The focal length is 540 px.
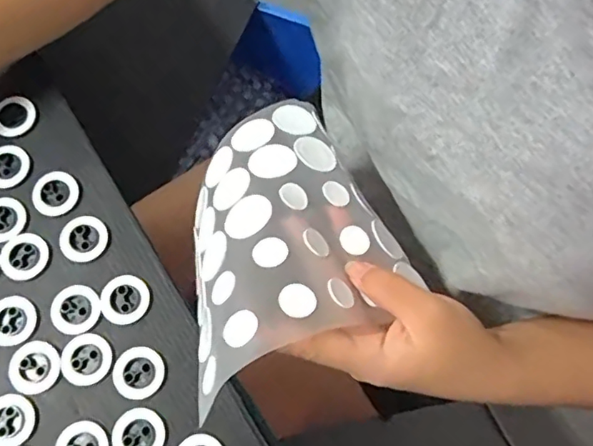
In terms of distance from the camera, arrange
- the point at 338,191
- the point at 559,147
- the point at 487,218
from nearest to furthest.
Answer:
the point at 559,147
the point at 487,218
the point at 338,191

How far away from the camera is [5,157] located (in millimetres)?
347

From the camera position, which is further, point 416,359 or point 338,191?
point 338,191

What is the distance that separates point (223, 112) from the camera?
118.3 centimetres

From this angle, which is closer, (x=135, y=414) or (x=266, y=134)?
(x=135, y=414)

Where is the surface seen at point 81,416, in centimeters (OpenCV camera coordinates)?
(-12.0, 10.8, 30.3)

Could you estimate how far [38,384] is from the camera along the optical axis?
12.08 inches

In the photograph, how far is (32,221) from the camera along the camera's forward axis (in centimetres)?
33.5

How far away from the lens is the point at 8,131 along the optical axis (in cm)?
35.3

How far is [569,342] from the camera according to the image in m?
0.312

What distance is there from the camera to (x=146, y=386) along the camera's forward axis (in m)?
0.307

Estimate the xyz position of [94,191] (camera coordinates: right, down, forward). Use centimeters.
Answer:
(-12.7, -2.0, 34.0)

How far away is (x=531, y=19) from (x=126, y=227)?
0.818 feet

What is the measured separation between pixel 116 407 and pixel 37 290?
0.278ft

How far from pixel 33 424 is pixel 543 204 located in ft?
0.972

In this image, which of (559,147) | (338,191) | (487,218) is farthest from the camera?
(338,191)

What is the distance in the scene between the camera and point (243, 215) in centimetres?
30.0

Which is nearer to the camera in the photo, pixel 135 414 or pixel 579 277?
pixel 579 277

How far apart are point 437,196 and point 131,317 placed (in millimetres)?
195

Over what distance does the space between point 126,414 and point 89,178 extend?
14.6cm

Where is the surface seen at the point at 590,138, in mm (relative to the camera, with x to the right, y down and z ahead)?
(135, -39, 246)

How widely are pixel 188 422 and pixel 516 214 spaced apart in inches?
8.23

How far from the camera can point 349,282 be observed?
29.4cm
